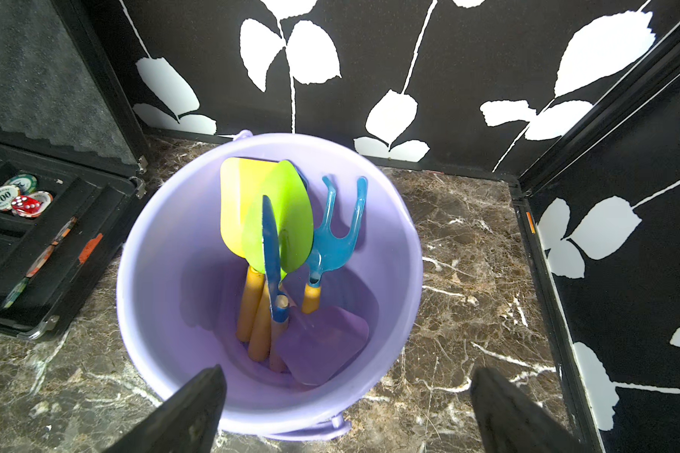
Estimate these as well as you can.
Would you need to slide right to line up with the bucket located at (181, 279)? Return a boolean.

false

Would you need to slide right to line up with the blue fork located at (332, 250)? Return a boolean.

false

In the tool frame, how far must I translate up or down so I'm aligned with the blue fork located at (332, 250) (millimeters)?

down 45

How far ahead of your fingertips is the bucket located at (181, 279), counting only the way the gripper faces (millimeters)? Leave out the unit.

108

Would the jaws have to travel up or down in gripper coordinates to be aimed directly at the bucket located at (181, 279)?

down

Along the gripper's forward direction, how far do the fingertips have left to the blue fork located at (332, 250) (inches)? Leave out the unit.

6.5

